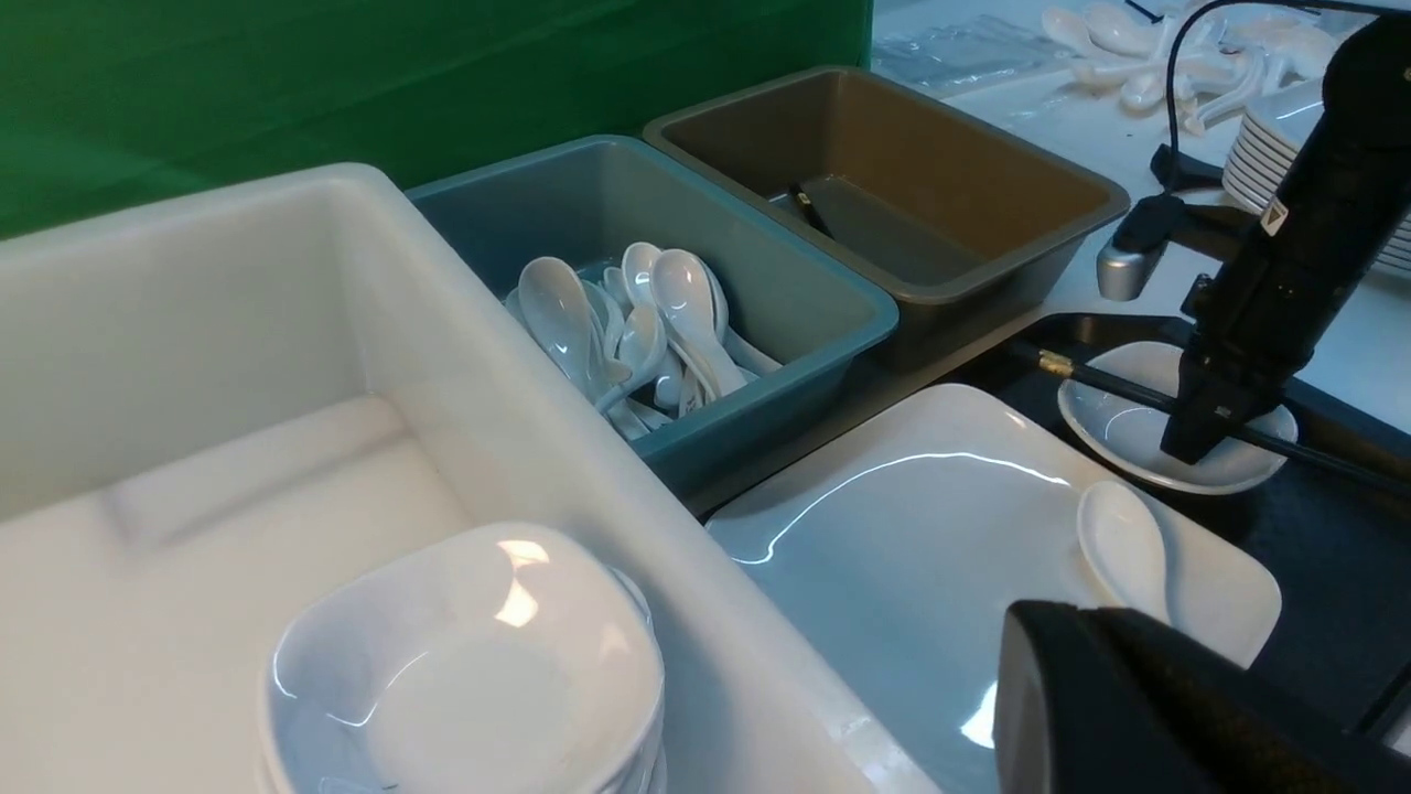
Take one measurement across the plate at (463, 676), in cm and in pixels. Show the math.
Physical size ≈ 13.0 cm
Opposite edges: (271, 658), (659, 658)
Apparent size = 659 − 271 = 388 px
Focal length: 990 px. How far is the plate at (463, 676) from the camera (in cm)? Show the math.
Distance from the camera = focal length × physical size ÷ apparent size = 990 × 13.0 ÷ 388 = 33.2 cm
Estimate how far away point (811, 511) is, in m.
0.57
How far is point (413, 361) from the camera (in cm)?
55.8
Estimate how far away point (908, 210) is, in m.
0.84
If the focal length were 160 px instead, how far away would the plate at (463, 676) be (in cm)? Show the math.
Distance from the camera = focal length × physical size ÷ apparent size = 160 × 13.0 ÷ 388 = 5.4 cm
